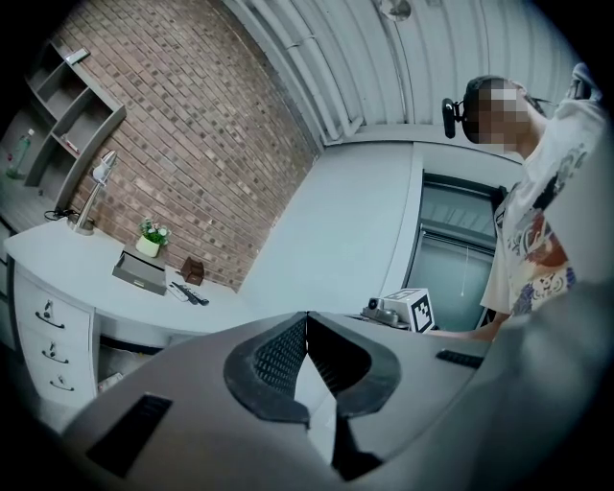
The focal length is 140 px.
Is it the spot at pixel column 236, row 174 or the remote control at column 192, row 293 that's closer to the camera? remote control at column 192, row 293
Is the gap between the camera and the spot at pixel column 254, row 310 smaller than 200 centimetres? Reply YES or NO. YES
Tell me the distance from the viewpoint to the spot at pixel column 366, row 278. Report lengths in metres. 0.845
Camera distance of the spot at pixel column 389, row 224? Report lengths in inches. 36.8
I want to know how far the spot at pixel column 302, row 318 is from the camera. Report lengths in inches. 3.8
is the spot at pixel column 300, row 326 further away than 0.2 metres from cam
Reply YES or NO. NO
